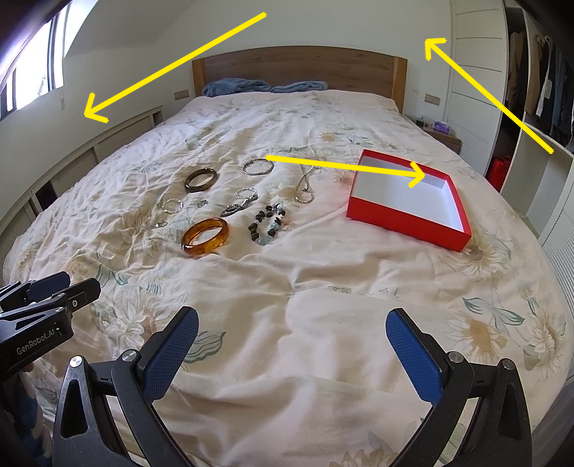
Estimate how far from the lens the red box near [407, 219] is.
Approx. 28.7 centimeters
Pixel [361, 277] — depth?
Approx. 25.0 centimeters
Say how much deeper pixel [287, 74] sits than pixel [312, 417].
Approx. 129.6 centimeters
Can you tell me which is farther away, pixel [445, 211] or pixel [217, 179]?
Pixel [217, 179]
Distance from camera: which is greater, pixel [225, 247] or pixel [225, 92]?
Pixel [225, 92]
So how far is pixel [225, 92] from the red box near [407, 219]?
Approx. 155.4 centimeters
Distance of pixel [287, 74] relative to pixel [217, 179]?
Approx. 160.7 centimeters
